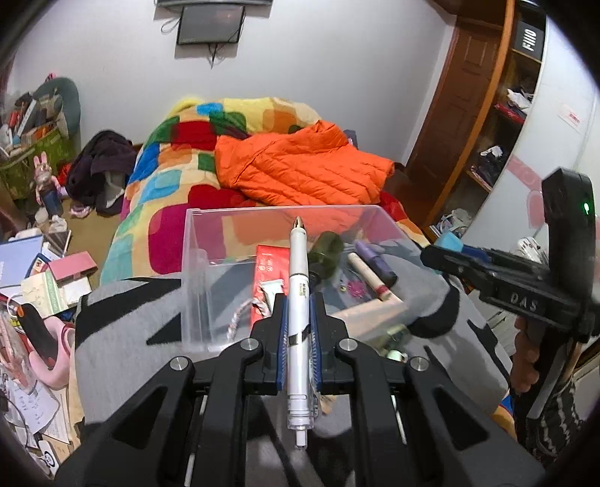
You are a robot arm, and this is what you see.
Prompt: The point at [493, 245] and the point at [444, 290]: which of them is farther from the lens?
Response: point at [493, 245]

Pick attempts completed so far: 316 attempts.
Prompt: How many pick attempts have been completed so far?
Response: 316 attempts

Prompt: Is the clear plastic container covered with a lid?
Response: No, it is open.

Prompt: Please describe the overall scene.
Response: The setting is a cluttered room with a colourful patchwork blanket and a puffy orange garment piled behind an open transparent bin. In the foreground, black gripper jaws hold a white pen, while a second black device is held by a hand on the right. Papers and assorted belongings lie on the left, and shelves and a brown door stand at the back right.

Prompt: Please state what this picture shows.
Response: A black gripper holds a white pen in front of a clear plastic bin of small items in a cluttered bedroom.

Prompt: Which of the point at [273, 379] and the point at [412, 157] is at the front, depth-wise?
Response: point at [273, 379]

Prompt: Range to the white pen at [299, 300] in inches? Just the number.
Response: 4.5

